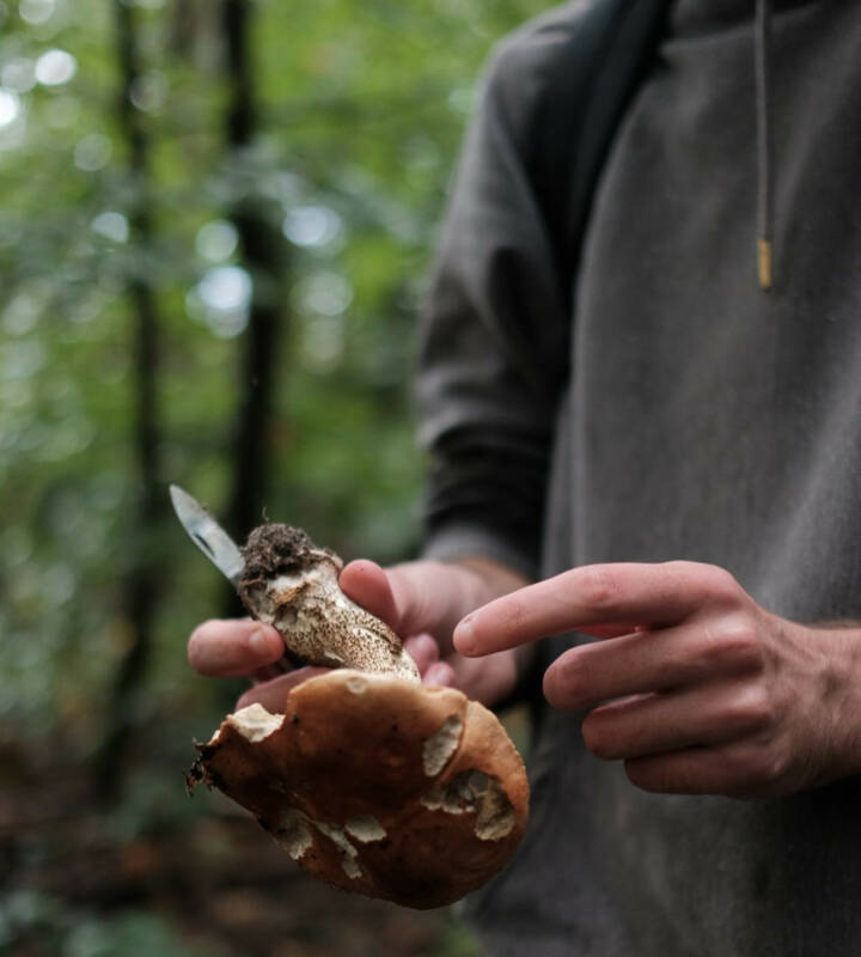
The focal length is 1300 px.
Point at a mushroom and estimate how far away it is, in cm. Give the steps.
Pixel: (364, 748)
Edge pixels: (245, 550), (464, 891)
Span in the image = √((464 - 245)² + (891 - 550)²) = 405 px
Actual span ≈ 12.4 cm
Depth = focal length × actual span / span in the image = 1300 × 12.4 / 405 = 39.8 cm
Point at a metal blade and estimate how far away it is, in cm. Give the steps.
Pixel: (208, 535)
Edge pixels: (170, 487), (239, 577)
Span in the image = √((239 - 170)² + (577 - 487)²) = 113 px
Actual span ≈ 4.2 cm
Depth = focal length × actual span / span in the image = 1300 × 4.2 / 113 = 48.3 cm
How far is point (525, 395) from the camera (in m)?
0.679
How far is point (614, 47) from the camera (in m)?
0.600
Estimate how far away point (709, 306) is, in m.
0.546
